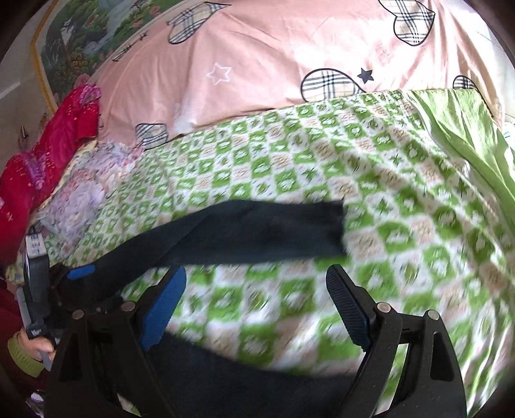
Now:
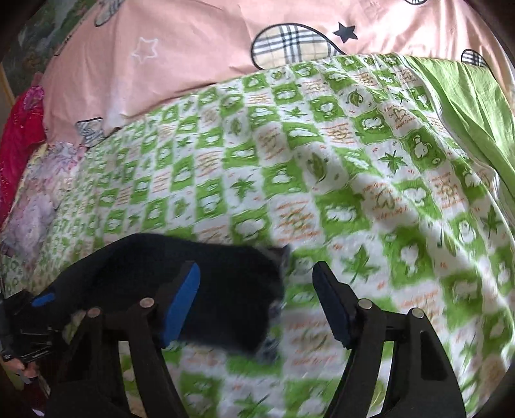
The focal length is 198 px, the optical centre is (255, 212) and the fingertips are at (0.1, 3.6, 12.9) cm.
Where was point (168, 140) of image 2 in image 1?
[243, 145]
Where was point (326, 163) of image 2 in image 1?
[359, 160]
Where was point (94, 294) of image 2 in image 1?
[180, 249]
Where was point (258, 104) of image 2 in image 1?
[311, 126]
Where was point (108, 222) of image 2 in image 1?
[191, 199]
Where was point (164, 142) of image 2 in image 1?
[239, 147]
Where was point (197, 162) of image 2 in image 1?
[273, 160]
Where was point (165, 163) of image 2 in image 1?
[243, 161]
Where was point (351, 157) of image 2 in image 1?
[372, 157]
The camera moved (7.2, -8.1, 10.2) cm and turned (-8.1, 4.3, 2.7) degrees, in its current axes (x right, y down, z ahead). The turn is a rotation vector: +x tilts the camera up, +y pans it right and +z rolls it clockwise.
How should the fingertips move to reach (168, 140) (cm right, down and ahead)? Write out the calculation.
In image 1: (243, 145)
Lens distortion: too large to triangulate
Estimated depth ≈ 27.2 cm
Right of the camera ≈ -13.5 cm
Down from the camera ≈ -11.1 cm
From the fingertips = (right, down, depth) - fingertips = (-13.5, -11.1, 27.2) - (0.1, 3.6, 12.9) = (-13.6, -14.7, 14.3) cm
Would the fingertips close on that exact spot? no
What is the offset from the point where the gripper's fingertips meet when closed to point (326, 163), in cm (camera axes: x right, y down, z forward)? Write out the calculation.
In image 1: (359, 160)
Lens distortion: too large to triangulate
Estimated depth ≈ 16.1 cm
Right of the camera ≈ 6.2 cm
Down from the camera ≈ -4.2 cm
From the fingertips = (right, down, depth) - fingertips = (6.2, -4.2, 16.1) - (0.1, 3.6, 12.9) = (6.1, -7.8, 3.2) cm
Would the fingertips close on that exact spot? no
